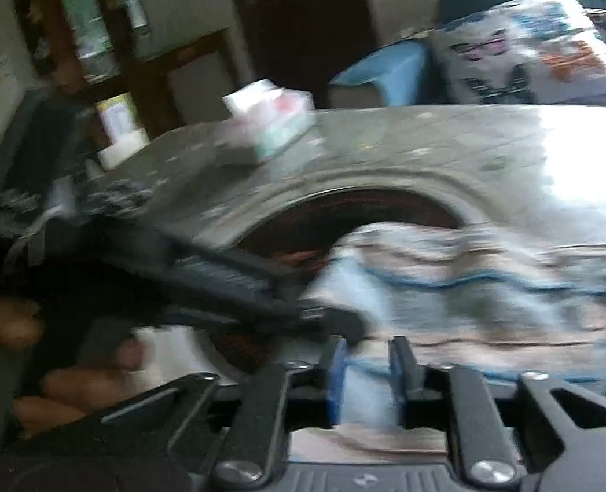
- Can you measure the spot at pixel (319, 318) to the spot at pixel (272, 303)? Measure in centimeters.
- Best guess: 3.6 centimeters.
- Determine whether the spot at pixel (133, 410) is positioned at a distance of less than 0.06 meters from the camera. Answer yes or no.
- No.
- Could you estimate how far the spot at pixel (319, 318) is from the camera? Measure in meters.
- I'd say 0.194 meters.
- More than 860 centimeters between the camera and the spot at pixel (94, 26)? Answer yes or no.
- No.
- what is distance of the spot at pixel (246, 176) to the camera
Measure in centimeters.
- 53.7 centimeters or so.
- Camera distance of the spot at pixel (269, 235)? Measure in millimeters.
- It's 408 millimeters away.
